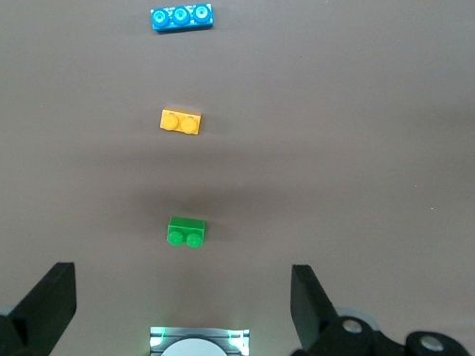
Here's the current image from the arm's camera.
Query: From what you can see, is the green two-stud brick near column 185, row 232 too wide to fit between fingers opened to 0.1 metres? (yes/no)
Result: No
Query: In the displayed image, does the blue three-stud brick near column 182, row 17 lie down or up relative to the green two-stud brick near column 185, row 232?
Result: Up
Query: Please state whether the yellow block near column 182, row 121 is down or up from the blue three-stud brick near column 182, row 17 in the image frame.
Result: Down
